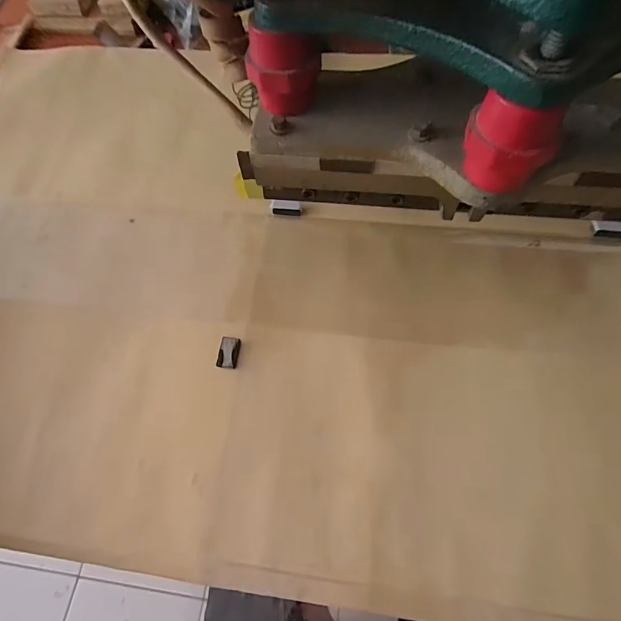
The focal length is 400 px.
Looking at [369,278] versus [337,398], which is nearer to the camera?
[337,398]

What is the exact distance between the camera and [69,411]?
0.923 feet

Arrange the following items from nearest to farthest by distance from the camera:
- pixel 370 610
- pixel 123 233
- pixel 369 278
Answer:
pixel 370 610, pixel 369 278, pixel 123 233

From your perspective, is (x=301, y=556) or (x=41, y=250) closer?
(x=301, y=556)

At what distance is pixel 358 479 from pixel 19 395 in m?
0.241

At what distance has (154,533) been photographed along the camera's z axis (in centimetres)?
24.5

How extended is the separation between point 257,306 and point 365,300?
8.2 centimetres

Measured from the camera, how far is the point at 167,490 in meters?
0.256

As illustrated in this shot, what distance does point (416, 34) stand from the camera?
0.175m

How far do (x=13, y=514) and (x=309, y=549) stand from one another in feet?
0.623

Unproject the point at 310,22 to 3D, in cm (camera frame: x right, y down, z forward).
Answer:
(0.0, -13.7, 19.3)

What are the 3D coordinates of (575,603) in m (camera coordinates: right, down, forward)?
(0.143, 0.158, 0.217)

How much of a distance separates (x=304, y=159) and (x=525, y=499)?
24.2 cm

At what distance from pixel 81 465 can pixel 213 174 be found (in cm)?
25.7

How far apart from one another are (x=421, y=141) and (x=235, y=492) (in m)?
0.234

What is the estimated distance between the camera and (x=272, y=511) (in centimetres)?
24.8

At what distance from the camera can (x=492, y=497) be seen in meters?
0.245

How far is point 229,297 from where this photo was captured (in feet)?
1.037

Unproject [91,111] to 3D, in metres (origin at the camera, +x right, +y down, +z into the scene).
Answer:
(-0.232, -0.212, 0.429)

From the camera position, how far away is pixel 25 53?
45.3 cm

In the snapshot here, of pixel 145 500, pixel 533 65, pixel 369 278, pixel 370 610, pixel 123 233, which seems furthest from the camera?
pixel 123 233

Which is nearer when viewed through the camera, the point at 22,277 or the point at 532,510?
the point at 532,510

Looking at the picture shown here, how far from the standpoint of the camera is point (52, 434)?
27.4 cm
